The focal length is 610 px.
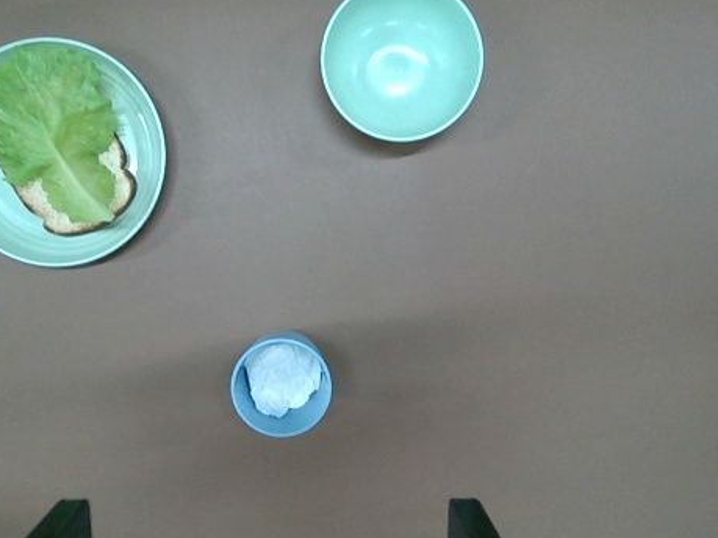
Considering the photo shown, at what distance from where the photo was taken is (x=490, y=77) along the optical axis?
0.573 m

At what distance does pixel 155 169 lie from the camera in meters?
0.535

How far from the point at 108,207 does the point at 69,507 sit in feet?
1.426

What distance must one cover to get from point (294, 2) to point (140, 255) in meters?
0.272

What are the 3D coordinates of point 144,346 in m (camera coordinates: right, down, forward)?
(-0.203, 0.073, 0.559)

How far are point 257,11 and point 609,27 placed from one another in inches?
12.75

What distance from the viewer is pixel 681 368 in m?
0.611

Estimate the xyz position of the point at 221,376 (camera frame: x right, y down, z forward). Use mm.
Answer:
(-132, 102, 568)

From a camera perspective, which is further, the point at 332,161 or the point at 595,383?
the point at 595,383

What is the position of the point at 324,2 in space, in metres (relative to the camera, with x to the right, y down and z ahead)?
(-0.032, -0.242, 0.553)

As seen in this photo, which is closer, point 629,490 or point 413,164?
point 413,164

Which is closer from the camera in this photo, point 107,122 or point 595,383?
point 107,122

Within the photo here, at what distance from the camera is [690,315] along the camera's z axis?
60.8cm

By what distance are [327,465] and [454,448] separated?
12.5cm

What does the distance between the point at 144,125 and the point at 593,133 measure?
16.32 inches

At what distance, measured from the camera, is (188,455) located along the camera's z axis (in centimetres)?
57.0

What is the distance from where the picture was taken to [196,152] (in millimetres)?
551

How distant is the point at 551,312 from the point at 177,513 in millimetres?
412

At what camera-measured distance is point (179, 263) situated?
0.556m

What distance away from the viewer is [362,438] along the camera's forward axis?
58.5cm

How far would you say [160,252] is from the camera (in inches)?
21.81
